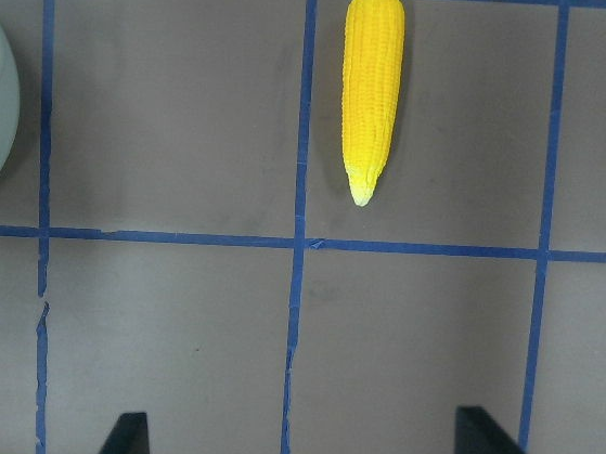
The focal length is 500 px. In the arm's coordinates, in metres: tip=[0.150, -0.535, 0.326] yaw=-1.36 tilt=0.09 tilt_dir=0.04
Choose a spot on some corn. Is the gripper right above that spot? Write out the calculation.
Corn: pixel (373, 53)
Going straight down, the gripper lands at: (272, 293)
Error right in the image ≈ 0.088 m
Error up in the image ≈ 0.207 m
Image right, in the arm's axes = (cos(yaw), sin(yaw)) = (cos(-1.36), sin(-1.36)) = (0.209, -0.978)
Image up, in the arm's axes = (-sin(yaw), cos(yaw)) = (0.978, 0.209)
Move = error right * image right + error up * image up = 0.088 * (0.209, -0.978) + 0.207 * (0.978, 0.209) = (0.221, -0.043) m
Target = tip + move = (0.150, -0.535) + (0.221, -0.043) = (0.371, -0.578) m
Length of the move = sqrt(0.221^2 + (-0.043)^2) = 0.225 m
Lined up (within 0.02 m)? 0.225 >= 0.02, so no
